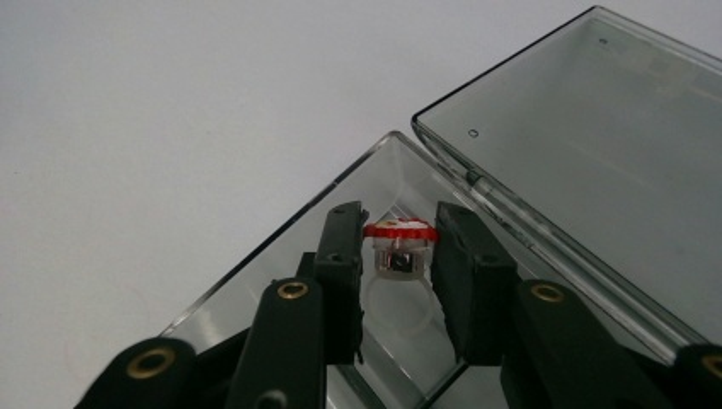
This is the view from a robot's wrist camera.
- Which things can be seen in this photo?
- A black two-fingered gripper, a small item with a red top, and an open clear plastic box are in view on a pale surface.
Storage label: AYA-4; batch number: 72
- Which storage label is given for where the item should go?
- The storage label given is AYA-4.
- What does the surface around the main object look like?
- Plain and whitish-grey
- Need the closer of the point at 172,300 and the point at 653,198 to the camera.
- The point at 653,198 is nearer the lens.
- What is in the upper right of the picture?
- A clear, open lid
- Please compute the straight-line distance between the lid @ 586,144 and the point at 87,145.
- They're about 24.6 centimeters apart.
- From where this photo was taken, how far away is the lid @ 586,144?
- 14.2 centimeters from the camera.
